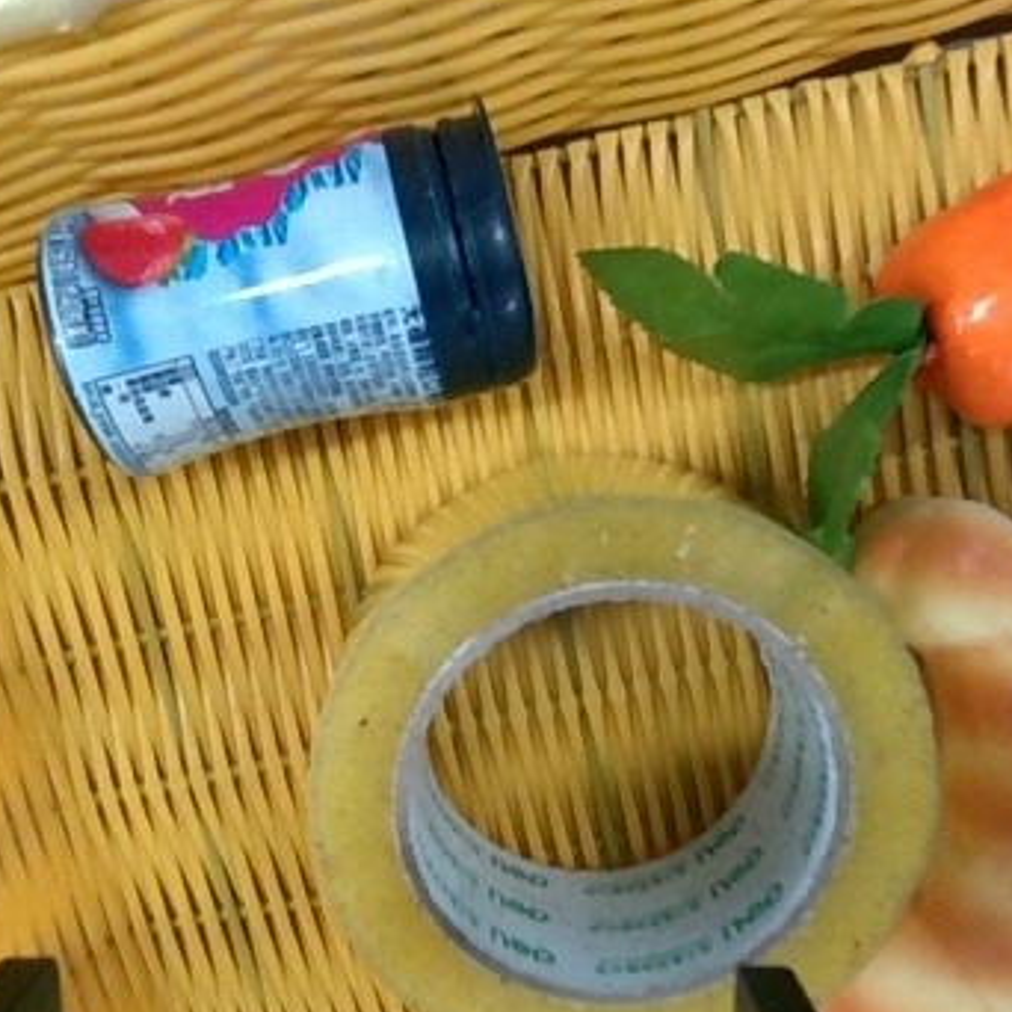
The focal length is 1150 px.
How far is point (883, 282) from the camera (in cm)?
21.6
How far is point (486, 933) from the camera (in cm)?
21.7
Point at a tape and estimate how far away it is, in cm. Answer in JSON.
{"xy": [551, 969], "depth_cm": 21.9}
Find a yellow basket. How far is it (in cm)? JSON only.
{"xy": [7, 682], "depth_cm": 24.6}
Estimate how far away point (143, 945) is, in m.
0.265
